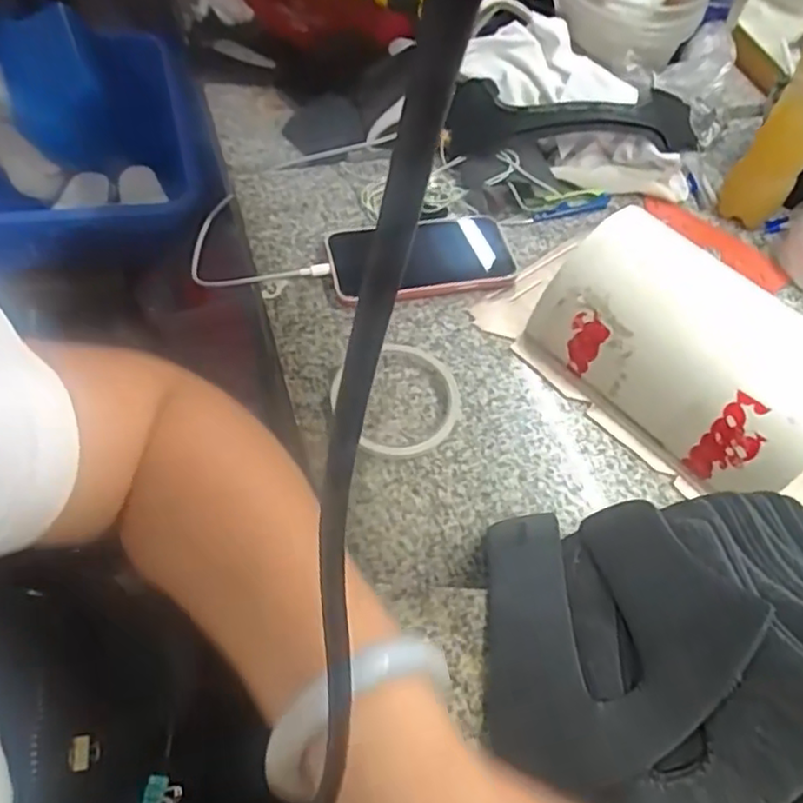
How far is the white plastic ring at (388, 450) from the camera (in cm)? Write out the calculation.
Endpoints: (329, 402), (461, 402)
Real size: about 9.5 cm
Size in pixels = 461 - 329 = 132 px
Focal length: about 670 px
Distance = focal length * real size / size in pixels = 670 * 9.5 / 132 = 48.2 cm
